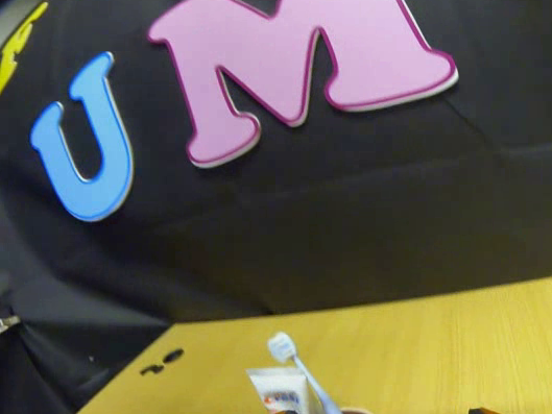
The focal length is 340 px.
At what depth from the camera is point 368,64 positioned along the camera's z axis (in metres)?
0.350

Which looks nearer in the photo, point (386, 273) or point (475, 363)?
point (475, 363)

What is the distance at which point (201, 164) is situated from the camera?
1.583ft

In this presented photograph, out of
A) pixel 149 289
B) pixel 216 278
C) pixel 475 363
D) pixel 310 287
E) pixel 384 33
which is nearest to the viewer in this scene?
pixel 475 363

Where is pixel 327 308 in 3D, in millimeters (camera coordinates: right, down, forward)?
(82, 193, 536)

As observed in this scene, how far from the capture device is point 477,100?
31.7 cm

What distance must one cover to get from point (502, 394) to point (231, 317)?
0.533m

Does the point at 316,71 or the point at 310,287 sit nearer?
the point at 316,71

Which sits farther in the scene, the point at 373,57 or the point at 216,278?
the point at 216,278

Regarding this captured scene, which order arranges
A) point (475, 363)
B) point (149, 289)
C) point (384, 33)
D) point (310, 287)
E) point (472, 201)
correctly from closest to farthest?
1. point (475, 363)
2. point (384, 33)
3. point (472, 201)
4. point (310, 287)
5. point (149, 289)

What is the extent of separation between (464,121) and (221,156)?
317 millimetres

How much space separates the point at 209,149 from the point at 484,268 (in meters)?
0.435

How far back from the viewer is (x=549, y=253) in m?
0.341

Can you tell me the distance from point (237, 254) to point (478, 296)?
383mm

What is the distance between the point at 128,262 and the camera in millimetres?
653

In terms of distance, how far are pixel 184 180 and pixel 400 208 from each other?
0.323 m

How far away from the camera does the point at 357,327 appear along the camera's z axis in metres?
0.449

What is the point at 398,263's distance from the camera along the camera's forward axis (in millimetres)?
443

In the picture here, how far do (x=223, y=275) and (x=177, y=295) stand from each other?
0.502 ft

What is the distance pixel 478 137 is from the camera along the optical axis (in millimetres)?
332

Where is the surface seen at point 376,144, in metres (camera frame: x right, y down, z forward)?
(0.115, -0.088, 0.385)

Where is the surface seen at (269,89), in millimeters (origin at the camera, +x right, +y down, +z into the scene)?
(-17, -169, 404)

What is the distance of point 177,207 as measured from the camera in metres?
0.539
